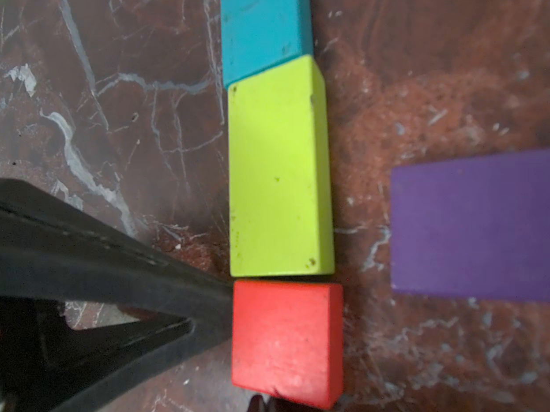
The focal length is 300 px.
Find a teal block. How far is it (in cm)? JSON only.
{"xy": [267, 31], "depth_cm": 9.4}
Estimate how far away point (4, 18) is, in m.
0.236
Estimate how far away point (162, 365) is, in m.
0.092
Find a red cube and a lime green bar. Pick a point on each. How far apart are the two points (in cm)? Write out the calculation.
Red cube: pixel (288, 316), depth ~ 8.2 cm
Lime green bar: pixel (281, 225), depth ~ 8.6 cm
Gap across the image ~ 2.4 cm
Depth gap = 8.6 - 8.2 = 0.4 cm
Distance = sqrt(gap across the image**2 + depth gap**2) = sqrt(2.4**2 + 0.4**2) = 2.4 cm
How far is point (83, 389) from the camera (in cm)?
8.4
